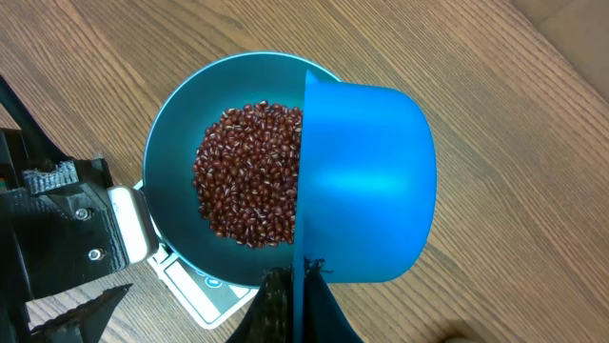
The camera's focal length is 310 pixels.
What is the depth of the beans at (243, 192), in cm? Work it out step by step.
Actual span ≈ 12.2 cm
Endpoints: (240, 244), (250, 103)
Span in the image = √((250 − 240)² + (244 − 103)²) = 141 px
Depth = focal length × actual span / span in the image = 310 × 12.2 / 141 = 26.8 cm
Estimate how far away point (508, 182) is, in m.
0.33
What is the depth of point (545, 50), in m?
0.35
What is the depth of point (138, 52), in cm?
32.3
